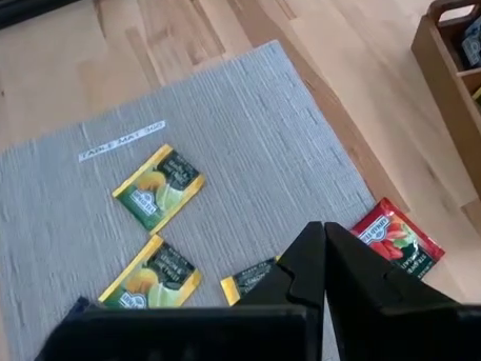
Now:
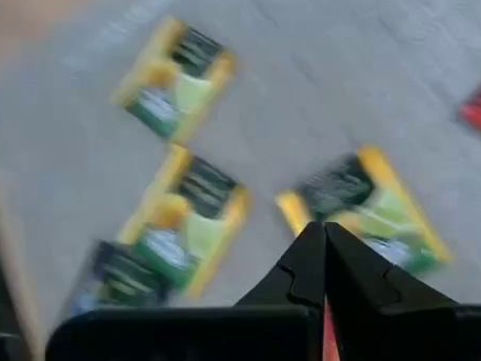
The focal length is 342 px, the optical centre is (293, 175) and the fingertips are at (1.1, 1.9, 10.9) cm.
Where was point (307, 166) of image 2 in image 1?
[243, 262]
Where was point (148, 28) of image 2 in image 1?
[148, 148]
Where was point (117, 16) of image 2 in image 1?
[126, 134]
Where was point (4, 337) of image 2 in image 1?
out of view
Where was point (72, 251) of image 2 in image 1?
[56, 303]
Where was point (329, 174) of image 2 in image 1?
[257, 269]
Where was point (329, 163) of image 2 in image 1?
[258, 262]
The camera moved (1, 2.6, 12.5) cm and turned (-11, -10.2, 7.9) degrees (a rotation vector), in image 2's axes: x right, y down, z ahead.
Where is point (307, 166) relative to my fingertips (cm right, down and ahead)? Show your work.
Same point in image 1: (243, 262)
Lens distortion: small
Corrected for the turn = (243, 262) rotated by (11, 10.2, -7.9) degrees = (312, 196)
Parallax in y = 196 − 166 = 30 px
Pixels from centre = 196 − 175 = 21 px
Depth = (focal length × move down − pixels from centre × move ahead) ÷ parallax = (342 × 2.6 − 21 × 12.5) ÷ 30 = (889.2 − 262.5) ÷ 30 = 626.7 ÷ 30 = 20.9 cm
Right of the camera = (x − centre x) × depth ÷ focal length = (307 − 293) × 20.9 ÷ 342 = 0.9 cm
Down from the camera = (y − centre y) × depth ÷ focal length = (166 − 175) × 20.9 ÷ 342 = -0.5 cm
From the fingertips = (right, down, depth) − fingertips = (0.9, -0.5, 20.9) − (1.1, 1.9, 10.9) = (-0.2, -2.4, 10.0) cm
Is that point where the fingertips would close? no
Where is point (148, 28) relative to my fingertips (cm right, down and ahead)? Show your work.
Same point in image 1: (148, 148)
Lens distortion: small
Corrected for the turn = (148, 148) rotated by (11, 10.2, -7.9) degrees = (206, 100)
Parallax in y = 100 − 28 = 72 px
Pixels from centre = 100 − 175 = -75 px
Depth = (focal length × move down − pixels from centre × move ahead) ÷ parallax = (342 × 2.6 − (-75) × 12.5) ÷ 72 = (889.2 − (-937.5)) ÷ 72 = 1826.7 ÷ 72 = 25.4 cm
Right of the camera = (x − centre x) × depth ÷ focal length = (148 − 293) × 25.4 ÷ 342 = -10.8 cm
Down from the camera = (y − centre y) × depth ÷ focal length = (28 − 175) × 25.4 ÷ 342 = -10.9 cm
From the fingertips = (right, down, depth) − fingertips = (-10.8, -10.9, 25.4) − (1.1, 1.9, 10.9) = (-11.9, -12.8, 14.5) cm
Is that point where the fingertips would close? no
